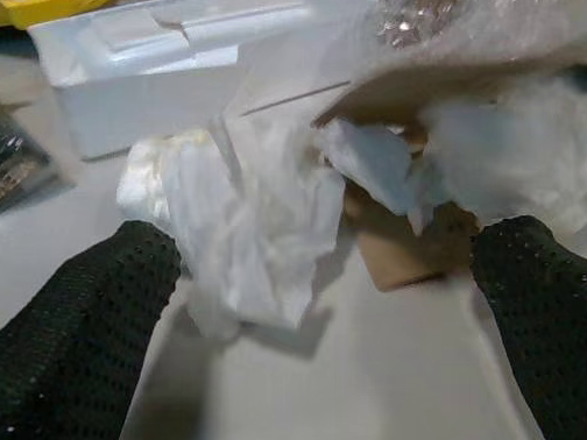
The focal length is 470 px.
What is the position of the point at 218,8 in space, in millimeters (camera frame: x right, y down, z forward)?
(-37, -103, 228)

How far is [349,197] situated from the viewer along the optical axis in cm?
13.3

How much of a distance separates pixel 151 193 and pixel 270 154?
0.031 metres

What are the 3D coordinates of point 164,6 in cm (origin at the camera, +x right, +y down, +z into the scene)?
(-6.5, -10.8, 23.5)

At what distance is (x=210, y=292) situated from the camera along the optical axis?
0.104 metres

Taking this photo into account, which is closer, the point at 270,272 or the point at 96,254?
the point at 96,254

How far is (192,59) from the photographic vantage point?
0.667ft

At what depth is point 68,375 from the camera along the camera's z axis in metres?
0.062

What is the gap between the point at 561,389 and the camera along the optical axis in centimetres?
7.2

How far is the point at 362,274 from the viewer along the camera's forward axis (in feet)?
0.404

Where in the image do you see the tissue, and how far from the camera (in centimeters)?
[233, 208], 10.8 centimeters

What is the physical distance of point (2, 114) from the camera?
172 millimetres

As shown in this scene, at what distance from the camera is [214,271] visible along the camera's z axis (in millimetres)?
104

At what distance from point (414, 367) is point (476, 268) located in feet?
0.085

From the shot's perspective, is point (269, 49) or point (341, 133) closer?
point (341, 133)

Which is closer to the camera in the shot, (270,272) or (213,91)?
(270,272)

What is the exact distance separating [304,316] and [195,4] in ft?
0.622
